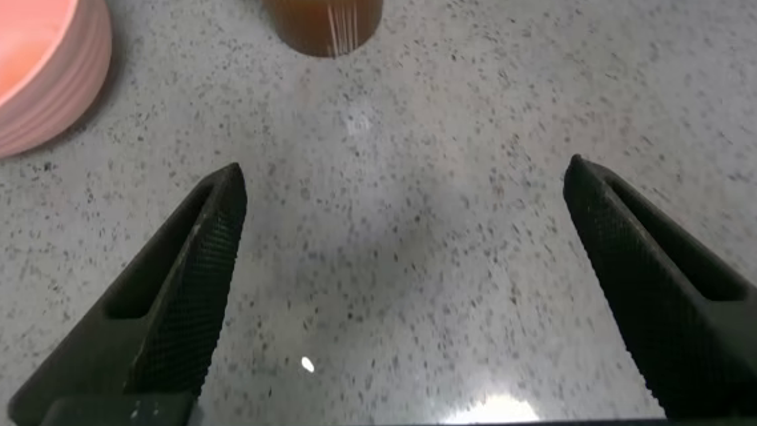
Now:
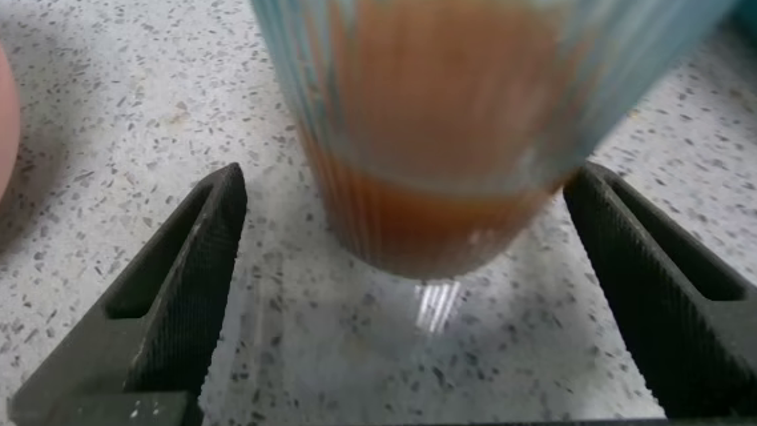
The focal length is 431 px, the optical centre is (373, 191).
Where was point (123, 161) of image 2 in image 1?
[156, 28]
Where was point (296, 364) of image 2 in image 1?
[278, 105]
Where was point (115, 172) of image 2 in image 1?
[154, 34]
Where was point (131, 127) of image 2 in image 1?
[153, 7]
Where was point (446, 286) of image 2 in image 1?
[344, 59]
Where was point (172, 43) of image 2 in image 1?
out of view
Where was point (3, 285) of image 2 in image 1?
[121, 99]
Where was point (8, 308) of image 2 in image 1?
[129, 108]
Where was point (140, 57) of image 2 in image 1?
out of view
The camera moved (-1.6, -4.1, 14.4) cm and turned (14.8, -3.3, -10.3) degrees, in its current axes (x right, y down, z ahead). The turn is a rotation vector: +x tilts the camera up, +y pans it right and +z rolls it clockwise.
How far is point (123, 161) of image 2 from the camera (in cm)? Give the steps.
Same point in image 1: (156, 28)
Lens distortion: small
Corrected for the turn = (156, 28) rotated by (-14.8, 3.3, 10.3) degrees = (220, 118)
Shift in x = 220 − 123 = 97 px
Pixels from centre = 220 − 373 = -153 px
Depth = (focal length × move right − pixels from centre × move ahead) / shift = (431 × (-1.6) − (-153) × 14.4) / 97 = (-689.6 − (-2203.2)) / 97 = 1513.6 / 97 = 15.6 cm
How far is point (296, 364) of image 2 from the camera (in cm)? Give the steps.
Same point in image 1: (278, 105)
Lens distortion: small
Corrected for the turn = (278, 105) rotated by (-14.8, 3.3, 10.3) degrees = (312, 204)
Shift in y = 204 − 364 = -160 px
Pixels from centre = 204 − 191 = 13 px
Depth = (focal length × move down − pixels from centre × move ahead) / shift = (431 × (-4.1) − 13 × 14.4) / (-160) = (-1767.1 − 187.2) / (-160) = -1954.3 / (-160) = 12.2 cm
